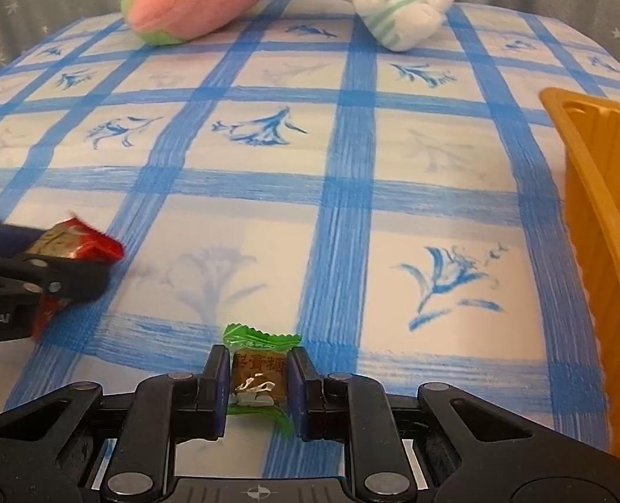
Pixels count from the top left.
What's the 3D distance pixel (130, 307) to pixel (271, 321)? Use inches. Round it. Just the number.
3

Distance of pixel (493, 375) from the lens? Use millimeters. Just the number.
168

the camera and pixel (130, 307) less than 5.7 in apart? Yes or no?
No.

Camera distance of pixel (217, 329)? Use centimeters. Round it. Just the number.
19

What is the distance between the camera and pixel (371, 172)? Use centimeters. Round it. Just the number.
26

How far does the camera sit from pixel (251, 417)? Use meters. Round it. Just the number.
0.16

